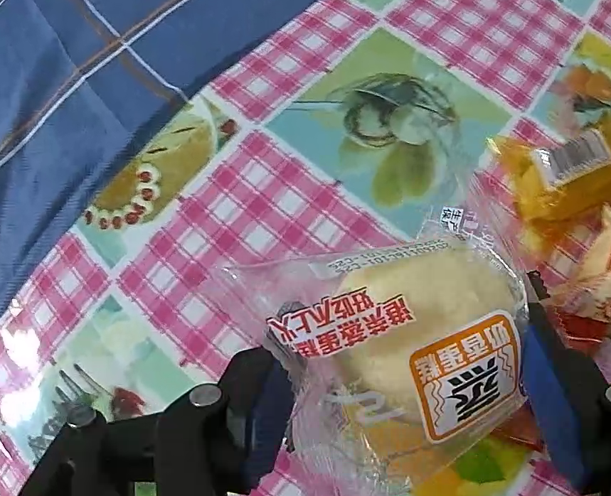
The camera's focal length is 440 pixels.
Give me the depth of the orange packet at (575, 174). roughly 19.5 cm
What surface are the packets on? a colorful patterned tablecloth
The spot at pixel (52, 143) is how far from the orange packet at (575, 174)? roughly 32.4 cm
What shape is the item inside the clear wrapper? round
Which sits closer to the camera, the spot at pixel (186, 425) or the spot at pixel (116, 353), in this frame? the spot at pixel (186, 425)
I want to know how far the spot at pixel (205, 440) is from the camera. roughly 7.1 cm
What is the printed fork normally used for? picking up food to eat
